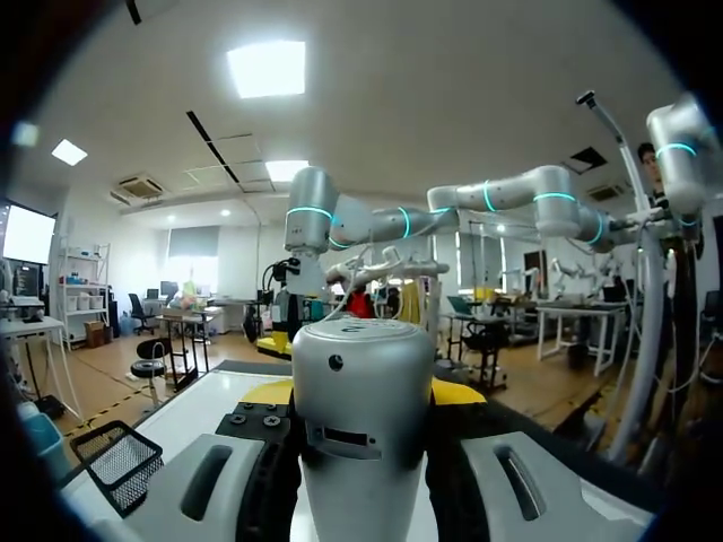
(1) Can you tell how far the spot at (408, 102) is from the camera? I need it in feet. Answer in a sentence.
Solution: The camera is 5.6ft from the spot at (408, 102).
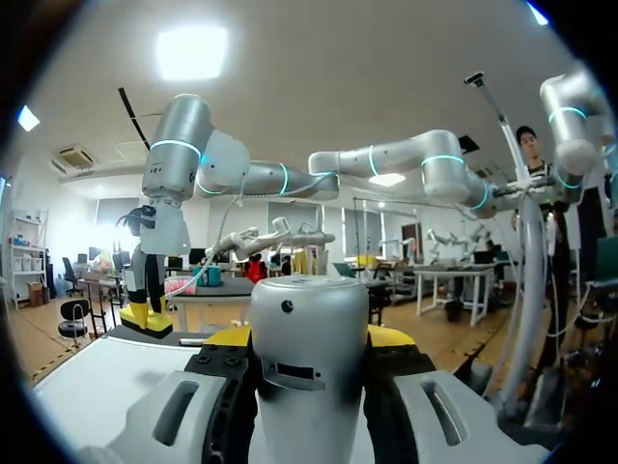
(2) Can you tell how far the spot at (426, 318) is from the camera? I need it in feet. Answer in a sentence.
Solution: The camera is 8.6ft from the spot at (426, 318).
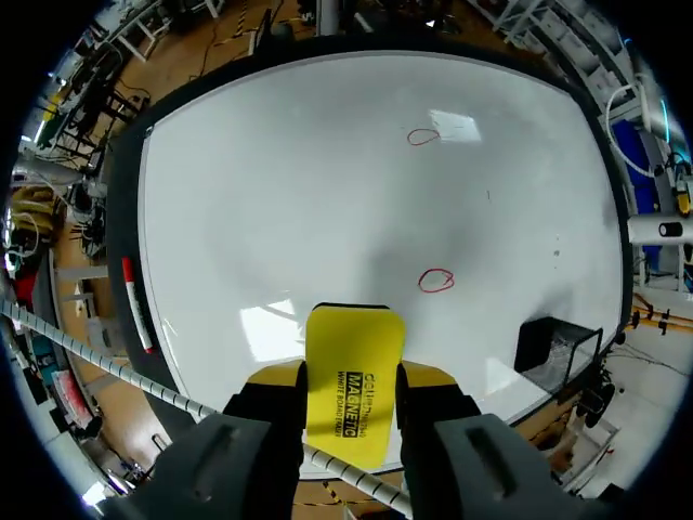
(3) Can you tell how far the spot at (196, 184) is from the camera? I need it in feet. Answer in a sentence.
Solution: The camera is 0.7ft from the spot at (196, 184).
